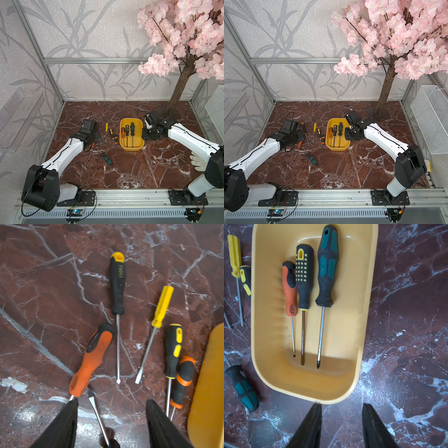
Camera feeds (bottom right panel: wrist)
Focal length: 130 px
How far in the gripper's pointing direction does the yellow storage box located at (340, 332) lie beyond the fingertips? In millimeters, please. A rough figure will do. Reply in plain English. Approximately 137 mm.
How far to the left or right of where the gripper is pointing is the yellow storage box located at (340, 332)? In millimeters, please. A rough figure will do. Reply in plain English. I'd say 2 mm to the left.
